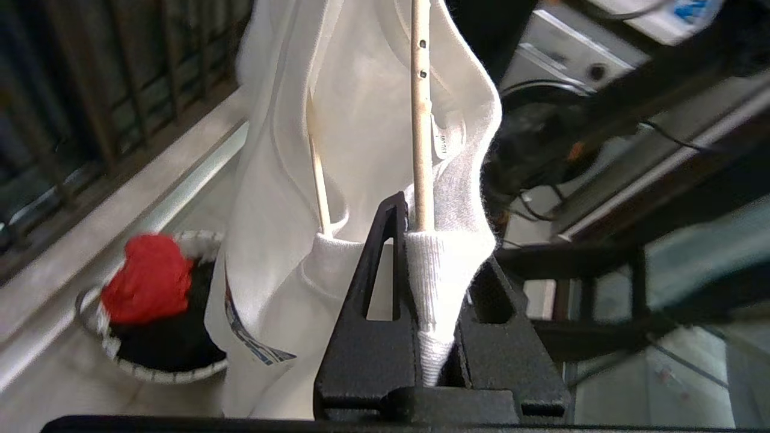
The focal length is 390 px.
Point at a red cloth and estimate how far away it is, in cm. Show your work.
Pixel: (145, 290)
Endpoints: (141, 323), (152, 234)
Apparent size = √((152 − 141)² + (323 − 234)²) = 90 px
Actual size ≈ 19.7 cm
Depth = focal length × actual size ÷ apparent size = 390 × 19.7 ÷ 90 = 85.4 cm
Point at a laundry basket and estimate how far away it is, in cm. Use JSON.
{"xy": [199, 242], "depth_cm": 95.7}
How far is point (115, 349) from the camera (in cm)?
83.3
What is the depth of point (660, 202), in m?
1.266
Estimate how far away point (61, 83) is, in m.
0.787
